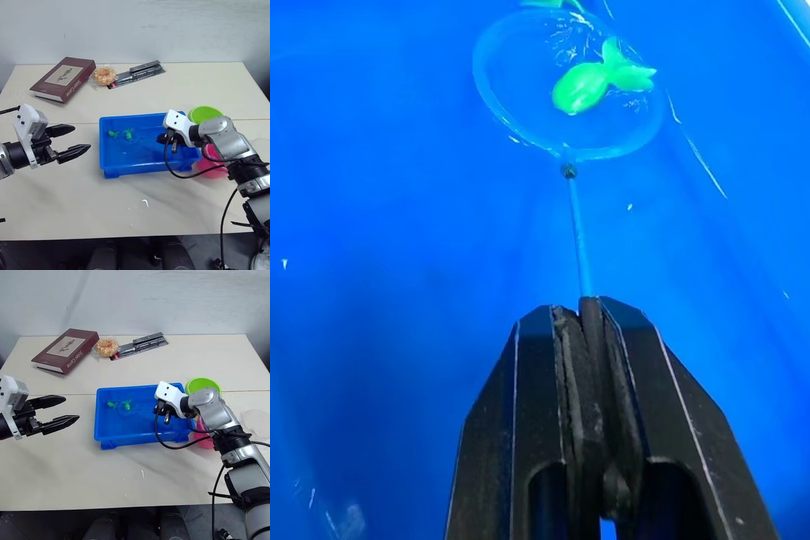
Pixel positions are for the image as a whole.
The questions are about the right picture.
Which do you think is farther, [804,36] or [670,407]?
[804,36]

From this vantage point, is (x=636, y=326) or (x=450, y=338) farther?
(x=450, y=338)

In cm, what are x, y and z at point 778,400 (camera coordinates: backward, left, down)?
(-15.2, -8.3, 4.6)

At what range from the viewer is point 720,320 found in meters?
0.159

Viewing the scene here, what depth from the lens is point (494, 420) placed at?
62mm

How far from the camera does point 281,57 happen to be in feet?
0.519

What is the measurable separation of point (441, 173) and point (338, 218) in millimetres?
37

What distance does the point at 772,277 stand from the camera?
16.5 centimetres

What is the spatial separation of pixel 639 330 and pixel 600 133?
4.38 inches

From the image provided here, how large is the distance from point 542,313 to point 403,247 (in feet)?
0.249

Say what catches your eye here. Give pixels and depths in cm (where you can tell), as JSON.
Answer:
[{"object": "net", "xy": [567, 101]}, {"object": "green toy fish", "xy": [591, 82], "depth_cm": 16.8}]

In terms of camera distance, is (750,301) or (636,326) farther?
(750,301)

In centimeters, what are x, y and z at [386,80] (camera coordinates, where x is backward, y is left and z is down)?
(-16.2, 5.7, -7.0)

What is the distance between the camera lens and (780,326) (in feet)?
0.526

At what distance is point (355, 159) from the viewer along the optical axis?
0.152 meters

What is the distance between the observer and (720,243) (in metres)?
0.167

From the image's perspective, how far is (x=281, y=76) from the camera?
0.157 m

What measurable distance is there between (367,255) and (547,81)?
0.309 feet
